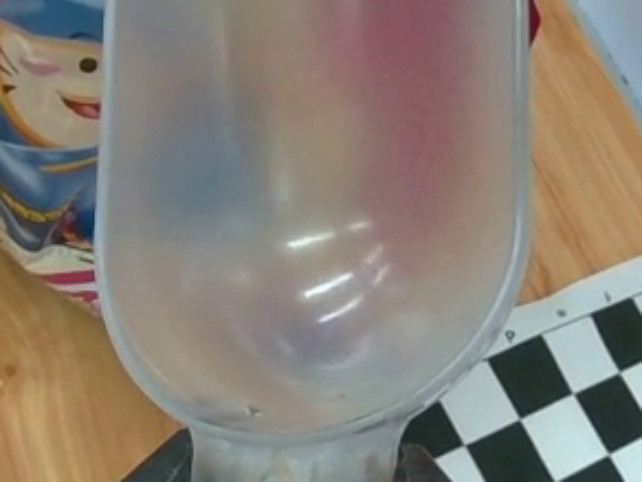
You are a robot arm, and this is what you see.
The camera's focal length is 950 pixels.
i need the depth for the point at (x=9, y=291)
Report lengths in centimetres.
44.4 cm
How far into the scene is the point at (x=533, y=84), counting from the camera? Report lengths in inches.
24.3 in
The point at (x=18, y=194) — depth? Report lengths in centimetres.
31.6 cm
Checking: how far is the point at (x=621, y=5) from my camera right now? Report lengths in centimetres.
65.5 cm
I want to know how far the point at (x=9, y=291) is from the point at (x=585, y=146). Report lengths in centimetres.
36.2 cm
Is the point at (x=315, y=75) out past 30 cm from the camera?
no
